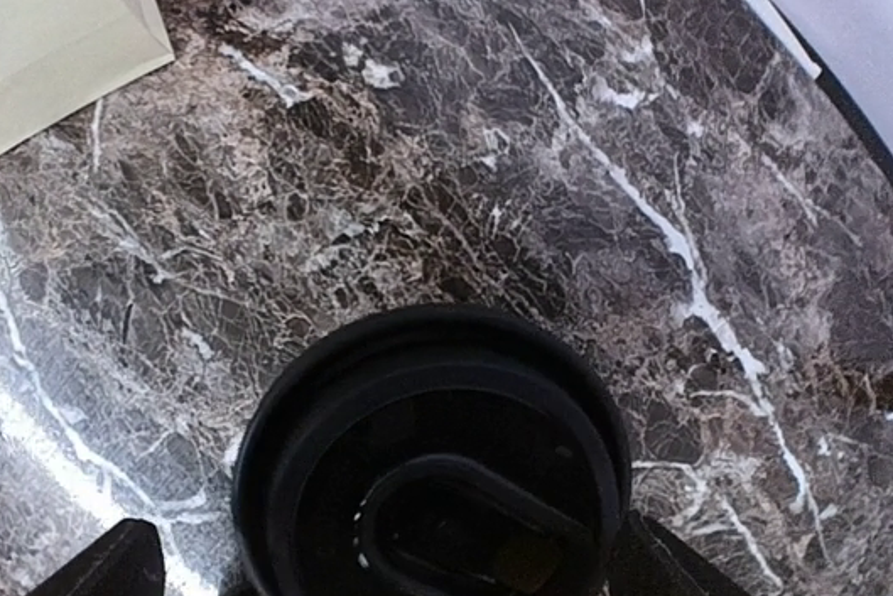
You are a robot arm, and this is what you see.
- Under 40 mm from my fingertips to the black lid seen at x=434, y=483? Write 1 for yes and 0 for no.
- 1
